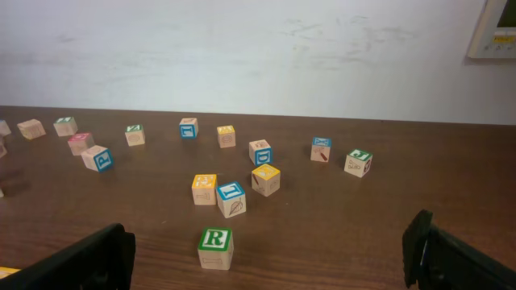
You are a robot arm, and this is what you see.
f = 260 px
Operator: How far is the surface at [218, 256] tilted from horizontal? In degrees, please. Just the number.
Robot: 89
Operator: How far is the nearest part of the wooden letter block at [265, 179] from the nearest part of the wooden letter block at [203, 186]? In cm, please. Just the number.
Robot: 4.9
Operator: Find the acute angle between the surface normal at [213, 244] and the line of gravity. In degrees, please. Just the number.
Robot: 3
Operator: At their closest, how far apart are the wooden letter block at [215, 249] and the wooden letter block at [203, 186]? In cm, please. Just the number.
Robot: 7.4
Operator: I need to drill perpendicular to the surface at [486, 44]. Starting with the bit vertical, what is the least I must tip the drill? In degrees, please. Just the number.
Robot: 90
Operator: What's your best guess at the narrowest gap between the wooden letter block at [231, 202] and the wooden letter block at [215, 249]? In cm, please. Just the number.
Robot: 4.7
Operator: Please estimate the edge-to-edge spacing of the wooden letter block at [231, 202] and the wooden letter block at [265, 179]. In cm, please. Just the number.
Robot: 3.1
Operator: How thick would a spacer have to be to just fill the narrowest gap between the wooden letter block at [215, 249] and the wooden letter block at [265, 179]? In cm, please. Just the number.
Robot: 9.9
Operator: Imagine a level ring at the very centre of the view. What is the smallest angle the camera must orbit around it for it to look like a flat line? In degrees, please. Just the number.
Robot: 30
